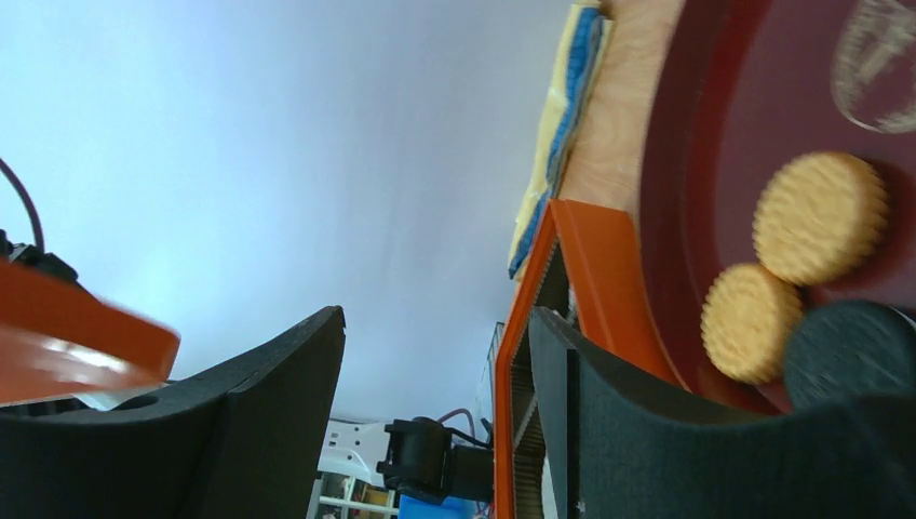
Looking at the image, how far left or right of the fingertips is the dark red plate near (x=786, y=83)? -> 155 mm right.
Relative to where the hand is now, is the golden cookie near (x=822, y=205) left or right? -> The golden cookie near (x=822, y=205)? right.
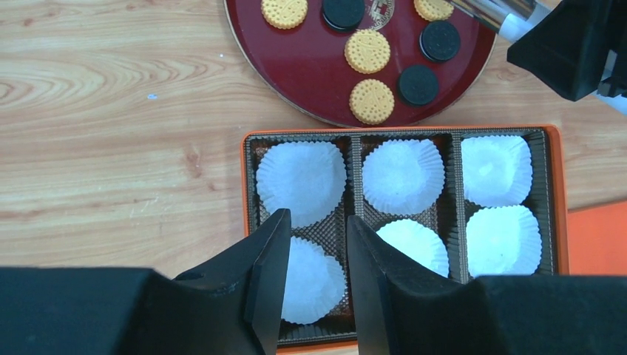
Looking at the image, how far left or right of the fingertips is the black cookie near (x=438, y=41)? -> 129 mm right.
Relative to where the hand is now, is the orange cookie near (x=288, y=18) left or right? -> The orange cookie near (x=288, y=18)? left.
